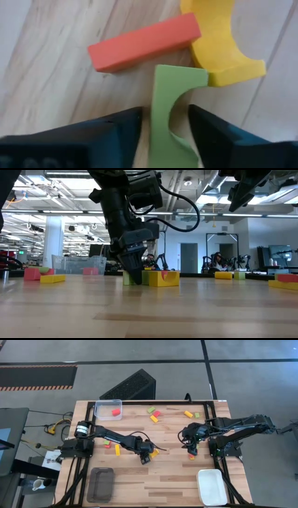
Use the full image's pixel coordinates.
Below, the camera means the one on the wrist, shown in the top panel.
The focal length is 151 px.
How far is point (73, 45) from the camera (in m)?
0.106
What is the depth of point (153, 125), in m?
0.079
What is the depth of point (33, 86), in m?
0.106
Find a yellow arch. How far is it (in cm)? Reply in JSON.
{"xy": [223, 51], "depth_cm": 10.4}
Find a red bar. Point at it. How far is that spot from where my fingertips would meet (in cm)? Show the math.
Where the fingertips would meet: at (164, 112), depth ≈ 11.0 cm
Red bar: at (145, 42), depth ≈ 7.9 cm
Ahead = object depth − fingertip depth = 7.9 − 11.0 = -3.1 cm
Right of the fingertips ≈ -1.3 cm
Down from the fingertips ≈ -4.2 cm
Distance = √(ahead² + right² + down²) = √((-3.1)² + (-1.3)² + (-4.2)²) = 5.4 cm
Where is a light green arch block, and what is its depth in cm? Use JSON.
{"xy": [160, 112], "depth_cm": 7.9}
